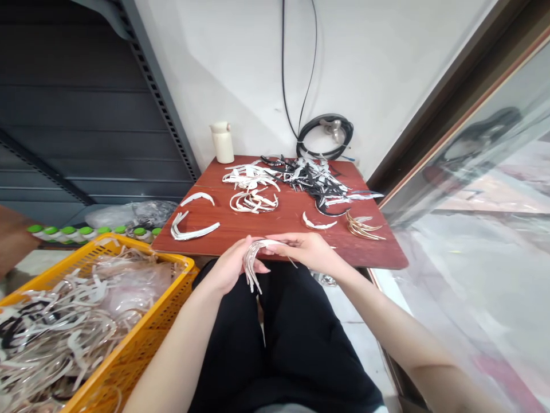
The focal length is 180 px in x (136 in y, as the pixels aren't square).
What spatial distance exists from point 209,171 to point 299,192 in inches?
14.04

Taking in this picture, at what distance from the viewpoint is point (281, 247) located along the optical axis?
30.4 cm

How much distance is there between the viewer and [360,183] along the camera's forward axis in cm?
64.9

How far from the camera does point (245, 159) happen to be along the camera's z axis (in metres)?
0.75

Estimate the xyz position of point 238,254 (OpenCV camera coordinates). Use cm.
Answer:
(-6.0, 10.4, 29.0)

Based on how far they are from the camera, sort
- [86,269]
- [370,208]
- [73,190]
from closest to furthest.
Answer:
1. [370,208]
2. [86,269]
3. [73,190]

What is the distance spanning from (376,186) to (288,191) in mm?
418

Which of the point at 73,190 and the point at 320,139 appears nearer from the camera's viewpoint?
the point at 320,139

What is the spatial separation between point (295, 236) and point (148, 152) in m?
0.78

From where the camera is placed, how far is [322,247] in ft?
0.93

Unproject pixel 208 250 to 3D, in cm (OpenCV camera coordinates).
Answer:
(-14.5, 12.8, 38.8)

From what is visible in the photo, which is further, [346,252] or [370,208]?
[370,208]

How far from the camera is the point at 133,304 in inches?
21.63

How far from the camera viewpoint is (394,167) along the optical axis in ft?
2.23

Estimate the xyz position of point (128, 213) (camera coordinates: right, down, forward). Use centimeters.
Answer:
(-77.0, 4.7, 91.3)

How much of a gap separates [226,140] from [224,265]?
0.57 meters

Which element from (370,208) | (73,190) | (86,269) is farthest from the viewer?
(73,190)

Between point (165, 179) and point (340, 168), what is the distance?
0.79 metres

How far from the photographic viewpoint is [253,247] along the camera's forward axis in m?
0.32

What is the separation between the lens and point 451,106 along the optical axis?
50.4 cm

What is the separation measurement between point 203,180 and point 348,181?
20.17 inches

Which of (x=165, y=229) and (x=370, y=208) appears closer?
(x=165, y=229)

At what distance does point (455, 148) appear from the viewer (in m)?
0.71
